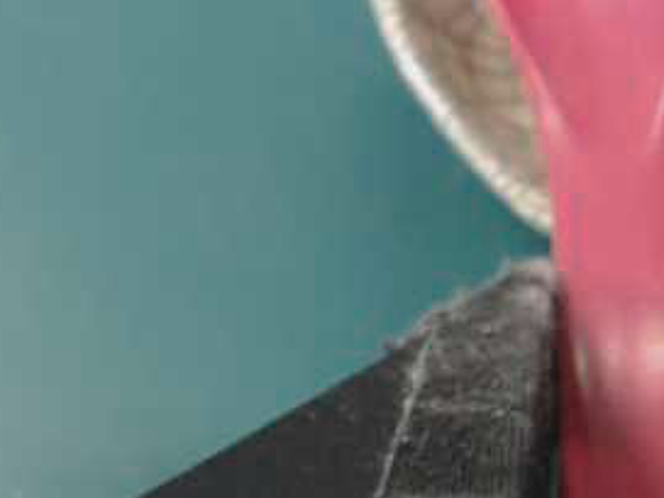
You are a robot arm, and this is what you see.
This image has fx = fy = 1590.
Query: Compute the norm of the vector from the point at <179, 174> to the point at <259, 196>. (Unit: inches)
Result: About 0.5 in.
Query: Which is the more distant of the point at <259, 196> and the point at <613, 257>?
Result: The point at <259, 196> is further away.
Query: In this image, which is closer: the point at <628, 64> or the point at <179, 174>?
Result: The nearer one is the point at <628, 64>.
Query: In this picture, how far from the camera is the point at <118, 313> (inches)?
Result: Somewhere near 8.0 in.
